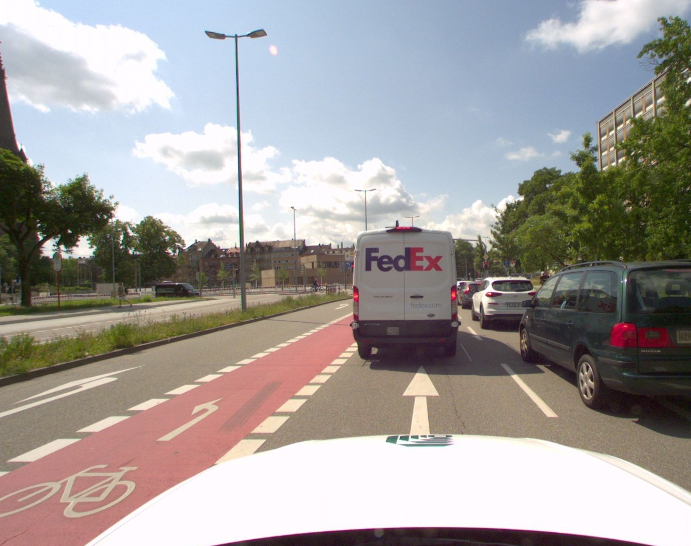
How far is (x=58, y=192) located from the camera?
33.7 meters

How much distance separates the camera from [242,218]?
18716 millimetres

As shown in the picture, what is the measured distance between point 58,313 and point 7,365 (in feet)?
75.0

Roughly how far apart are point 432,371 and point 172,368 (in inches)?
188

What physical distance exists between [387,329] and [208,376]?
3.06 metres

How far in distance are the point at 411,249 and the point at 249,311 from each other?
12357 mm

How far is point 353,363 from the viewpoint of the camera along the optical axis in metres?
7.74

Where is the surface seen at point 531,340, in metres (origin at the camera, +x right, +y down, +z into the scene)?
(3.34, 1.19, 6.79)

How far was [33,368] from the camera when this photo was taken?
7866 millimetres

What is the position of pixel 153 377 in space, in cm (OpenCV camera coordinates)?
(-308, 171, 732)

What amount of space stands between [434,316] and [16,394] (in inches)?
244

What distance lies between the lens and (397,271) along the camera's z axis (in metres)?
7.41

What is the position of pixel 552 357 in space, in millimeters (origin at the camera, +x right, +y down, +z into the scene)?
(3174, 1279, 5734)

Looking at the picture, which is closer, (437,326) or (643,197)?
(437,326)

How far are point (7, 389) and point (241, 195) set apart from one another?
12894mm

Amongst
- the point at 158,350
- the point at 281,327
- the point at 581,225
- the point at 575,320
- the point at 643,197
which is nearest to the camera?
the point at 575,320

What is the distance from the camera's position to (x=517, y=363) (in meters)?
6.93

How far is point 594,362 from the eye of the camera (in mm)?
4130

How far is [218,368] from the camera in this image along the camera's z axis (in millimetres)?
7841

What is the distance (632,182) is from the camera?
63.0 feet

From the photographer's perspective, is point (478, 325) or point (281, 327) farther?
point (281, 327)

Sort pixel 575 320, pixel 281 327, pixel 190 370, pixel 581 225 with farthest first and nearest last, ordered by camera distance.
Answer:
pixel 281 327, pixel 581 225, pixel 190 370, pixel 575 320
